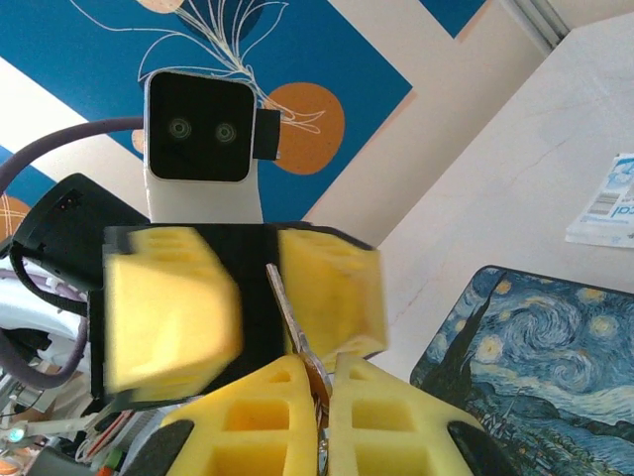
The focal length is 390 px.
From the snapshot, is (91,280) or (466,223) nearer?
(91,280)

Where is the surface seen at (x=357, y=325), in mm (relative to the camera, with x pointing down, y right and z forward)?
(22, 11, 98)

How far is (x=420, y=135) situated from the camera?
0.737m

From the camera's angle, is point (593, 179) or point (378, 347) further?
point (593, 179)

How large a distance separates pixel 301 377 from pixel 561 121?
57.7 cm

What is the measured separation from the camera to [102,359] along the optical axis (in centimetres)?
14.1

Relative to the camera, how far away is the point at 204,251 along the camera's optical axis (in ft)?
0.371

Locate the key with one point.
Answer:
(284,297)

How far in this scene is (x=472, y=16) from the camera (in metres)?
0.685

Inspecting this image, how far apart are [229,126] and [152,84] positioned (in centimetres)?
3.3

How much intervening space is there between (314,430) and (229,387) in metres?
0.021

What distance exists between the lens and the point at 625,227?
0.341 m

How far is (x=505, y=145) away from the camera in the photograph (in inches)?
23.21

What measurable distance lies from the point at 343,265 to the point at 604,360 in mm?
203

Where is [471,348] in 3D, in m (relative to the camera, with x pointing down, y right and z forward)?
(0.086, 0.122, 0.302)

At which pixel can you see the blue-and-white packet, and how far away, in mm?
(606, 203), 372 mm

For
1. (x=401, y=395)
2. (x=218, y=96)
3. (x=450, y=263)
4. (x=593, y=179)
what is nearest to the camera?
(x=401, y=395)

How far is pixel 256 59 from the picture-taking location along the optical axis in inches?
26.07

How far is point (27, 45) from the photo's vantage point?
0.617 m
